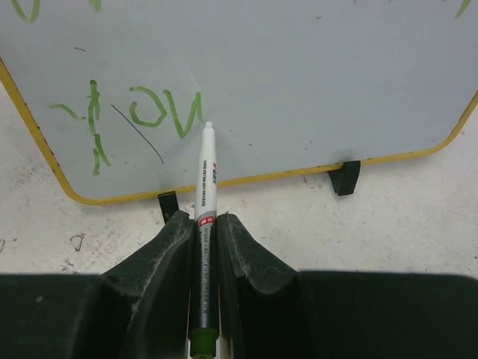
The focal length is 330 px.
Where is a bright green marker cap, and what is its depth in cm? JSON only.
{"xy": [203, 336], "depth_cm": 9.9}
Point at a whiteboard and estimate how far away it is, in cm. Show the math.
Position in the image: (328, 82)
Edge pixels: (14, 101), (474, 101)
Size in pixels = 474 - 14 = 460 px
Real size ~ 30.4 cm
Depth = focal length * real size / size in pixels = 330 * 30.4 / 460 = 21.8 cm
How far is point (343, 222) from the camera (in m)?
0.263
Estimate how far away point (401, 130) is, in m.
0.242
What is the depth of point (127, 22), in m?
0.157
